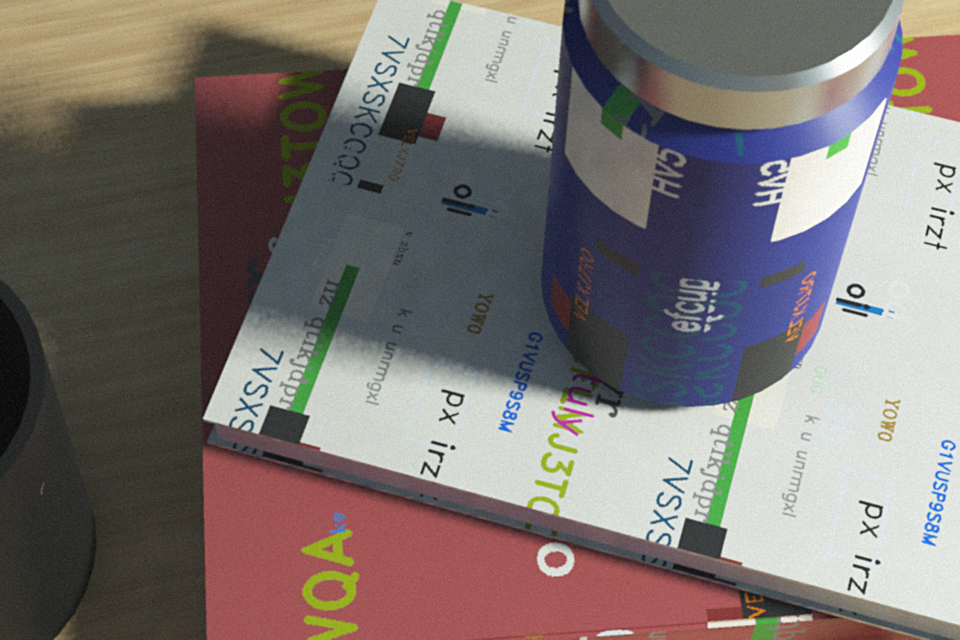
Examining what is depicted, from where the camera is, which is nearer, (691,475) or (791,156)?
(791,156)

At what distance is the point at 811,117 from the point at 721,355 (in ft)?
0.26

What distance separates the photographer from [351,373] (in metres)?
0.47

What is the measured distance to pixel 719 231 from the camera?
0.41 meters

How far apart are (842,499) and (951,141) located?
10.4cm

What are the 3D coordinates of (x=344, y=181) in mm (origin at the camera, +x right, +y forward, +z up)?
(-33, 503, 33)

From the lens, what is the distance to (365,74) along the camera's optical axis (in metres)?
0.52

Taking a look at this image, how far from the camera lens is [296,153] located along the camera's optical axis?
0.52 metres

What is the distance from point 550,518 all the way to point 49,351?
139mm

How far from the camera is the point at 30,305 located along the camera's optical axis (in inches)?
20.70

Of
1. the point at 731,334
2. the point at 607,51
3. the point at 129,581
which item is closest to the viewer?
the point at 607,51

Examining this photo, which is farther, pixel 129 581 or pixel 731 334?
pixel 129 581

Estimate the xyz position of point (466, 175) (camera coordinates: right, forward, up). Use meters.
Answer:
(-0.003, 0.505, 0.035)

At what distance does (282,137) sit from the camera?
1.720 ft

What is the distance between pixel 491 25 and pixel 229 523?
147 mm

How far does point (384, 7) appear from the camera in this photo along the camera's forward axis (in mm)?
532

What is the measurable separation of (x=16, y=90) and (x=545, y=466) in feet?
0.64

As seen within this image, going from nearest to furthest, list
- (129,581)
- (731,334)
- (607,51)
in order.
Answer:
(607,51) → (731,334) → (129,581)

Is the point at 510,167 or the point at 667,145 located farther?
the point at 510,167

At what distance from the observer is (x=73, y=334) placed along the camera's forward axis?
1.711 feet

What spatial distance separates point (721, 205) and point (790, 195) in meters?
0.01

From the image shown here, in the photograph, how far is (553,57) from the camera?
1.721ft

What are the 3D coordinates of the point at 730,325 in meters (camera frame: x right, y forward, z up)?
(0.052, 0.437, -0.001)
